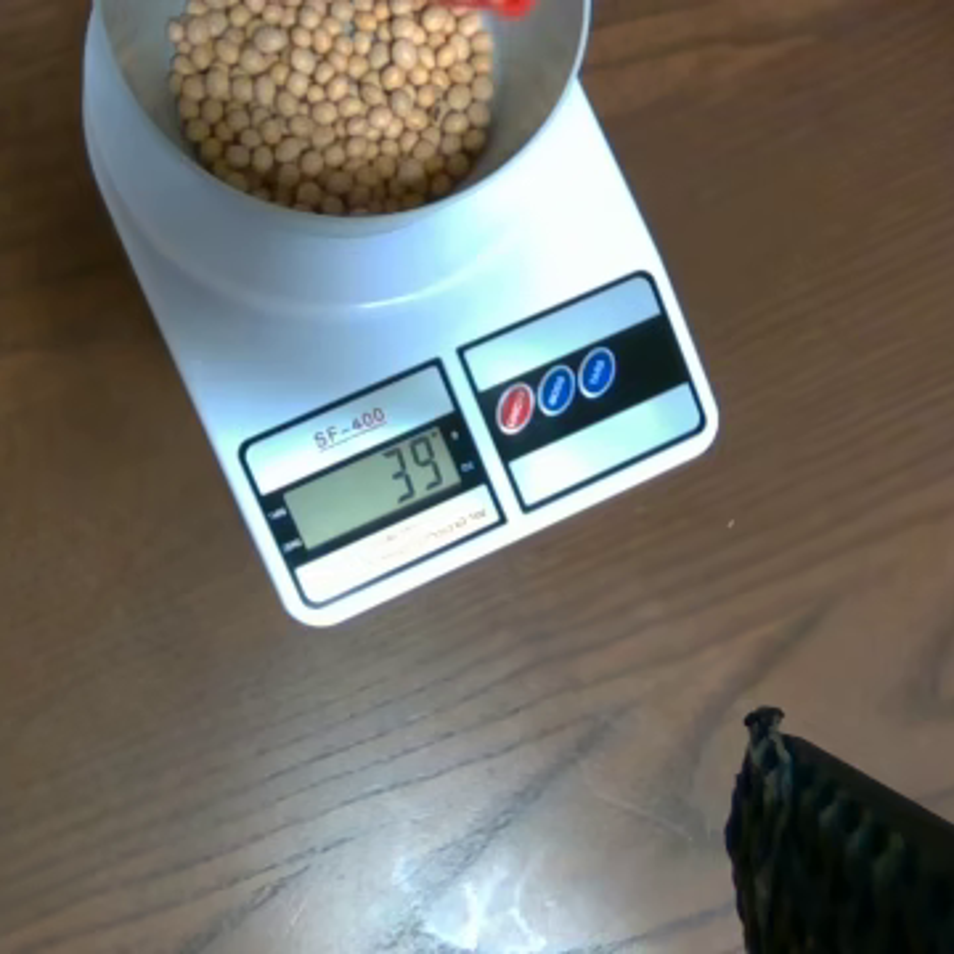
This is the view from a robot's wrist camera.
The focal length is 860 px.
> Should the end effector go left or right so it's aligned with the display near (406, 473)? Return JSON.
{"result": "right"}
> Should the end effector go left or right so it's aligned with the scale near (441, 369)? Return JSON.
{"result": "right"}
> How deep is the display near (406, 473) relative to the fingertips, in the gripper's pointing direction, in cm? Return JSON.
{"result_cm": 17}
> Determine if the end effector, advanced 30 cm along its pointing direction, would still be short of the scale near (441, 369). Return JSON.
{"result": false}
